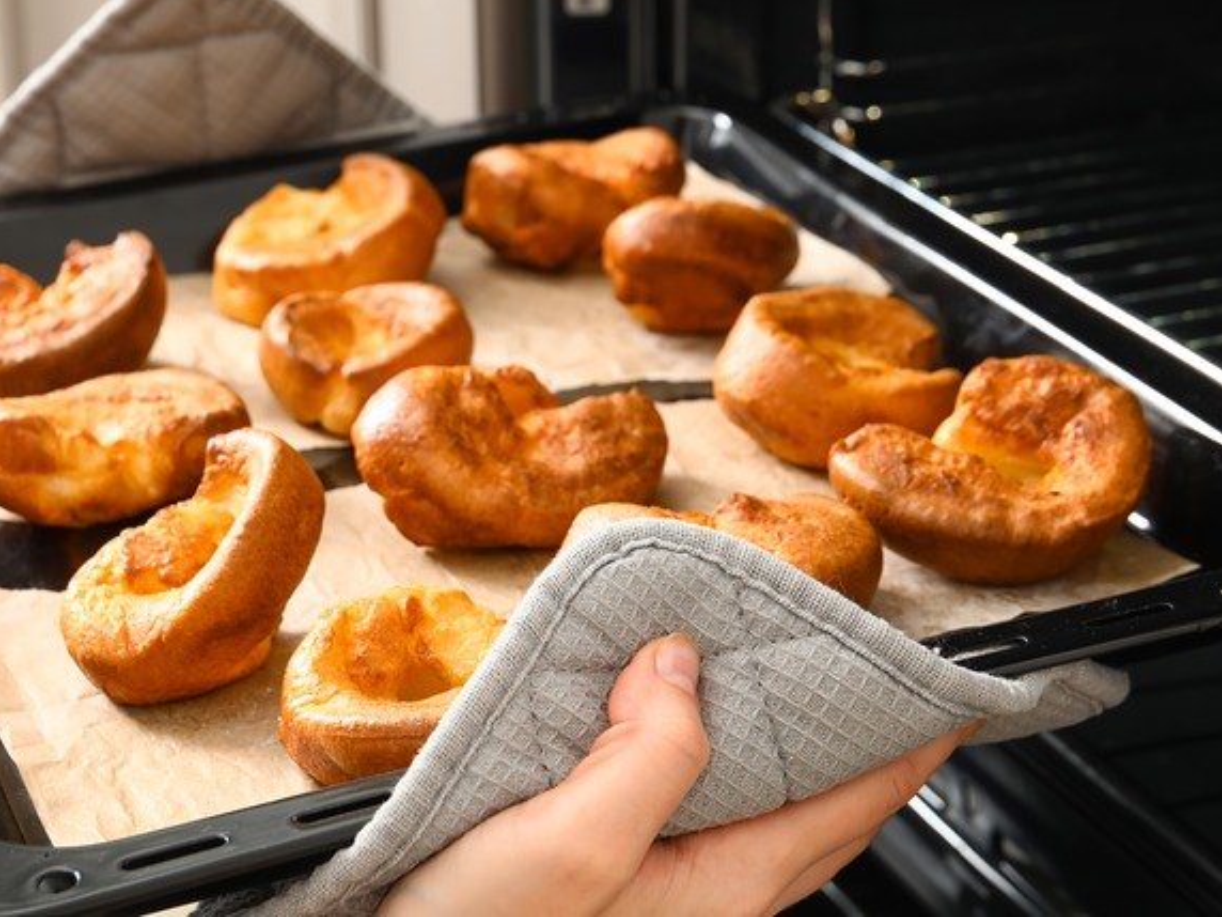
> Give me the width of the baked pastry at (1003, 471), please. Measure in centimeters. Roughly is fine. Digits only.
8
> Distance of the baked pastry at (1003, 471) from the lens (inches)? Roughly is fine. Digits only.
34
